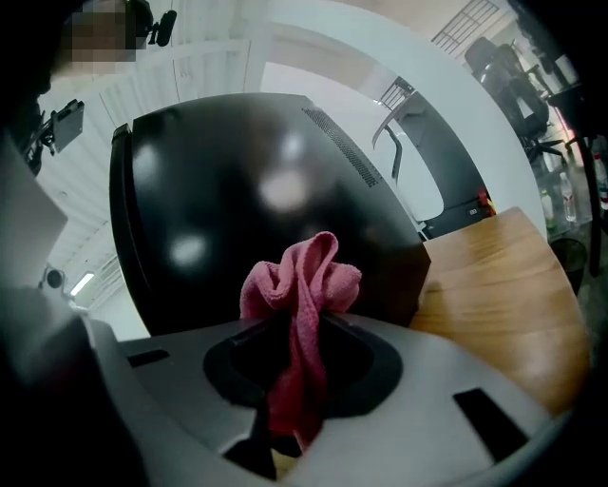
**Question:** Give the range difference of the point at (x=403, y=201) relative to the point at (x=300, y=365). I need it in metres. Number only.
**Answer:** 0.961

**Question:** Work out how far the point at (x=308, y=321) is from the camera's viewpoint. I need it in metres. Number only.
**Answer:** 0.096

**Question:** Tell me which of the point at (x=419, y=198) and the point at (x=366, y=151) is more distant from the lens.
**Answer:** point at (x=366, y=151)

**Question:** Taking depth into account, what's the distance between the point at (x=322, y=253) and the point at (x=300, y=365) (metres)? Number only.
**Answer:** 0.095

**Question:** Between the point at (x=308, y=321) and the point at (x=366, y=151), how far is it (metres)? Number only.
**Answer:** 1.794

